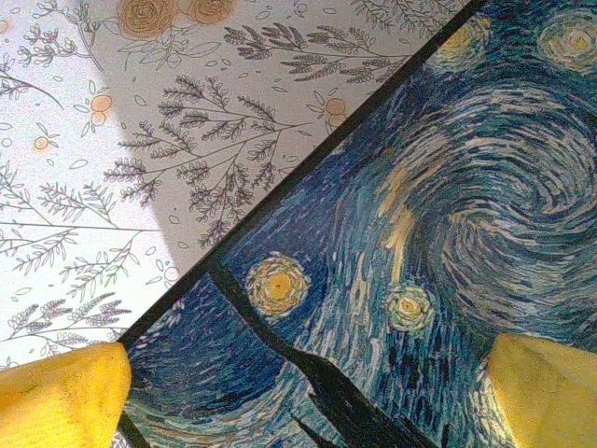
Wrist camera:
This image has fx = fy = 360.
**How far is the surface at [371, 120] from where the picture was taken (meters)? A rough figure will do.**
0.20 m

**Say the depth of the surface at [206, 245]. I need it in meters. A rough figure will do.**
0.19 m

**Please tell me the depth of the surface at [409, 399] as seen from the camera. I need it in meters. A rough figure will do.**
0.16 m

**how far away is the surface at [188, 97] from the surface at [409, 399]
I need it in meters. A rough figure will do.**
0.20 m

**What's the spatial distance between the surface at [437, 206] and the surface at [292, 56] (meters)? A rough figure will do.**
0.12 m

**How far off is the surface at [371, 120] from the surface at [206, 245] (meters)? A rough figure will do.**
0.11 m

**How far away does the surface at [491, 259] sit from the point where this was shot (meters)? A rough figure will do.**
0.17 m

